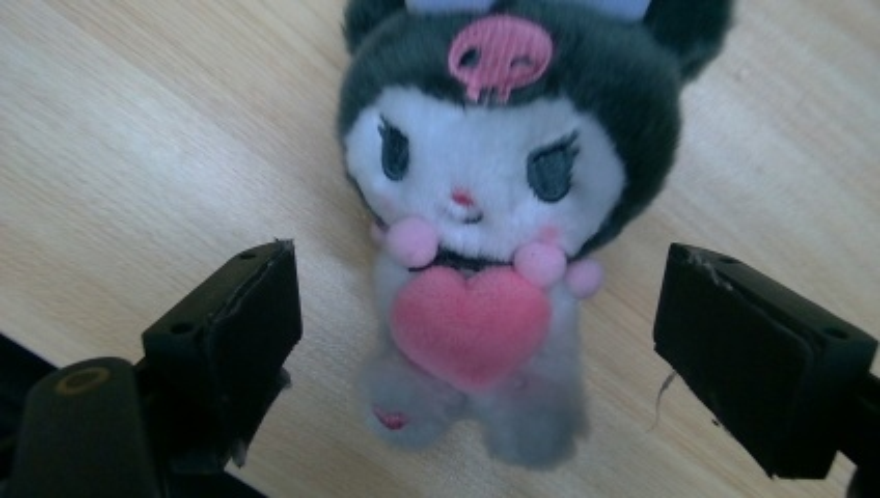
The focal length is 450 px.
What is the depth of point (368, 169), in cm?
9.6
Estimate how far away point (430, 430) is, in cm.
9.5
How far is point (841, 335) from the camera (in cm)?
6.0
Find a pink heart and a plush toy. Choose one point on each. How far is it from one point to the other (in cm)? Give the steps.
Pink heart: pixel (468, 322), depth ~ 8.8 cm
Plush toy: pixel (509, 106), depth ~ 8.1 cm
Difference in the image plane ~ 4.0 cm
Depth difference = 8.8 - 8.1 = 0.7 cm
Total distance = sqrt(difference in the image plane**2 + depth difference**2) = sqrt(4.0**2 + 0.7**2) = 4.1 cm
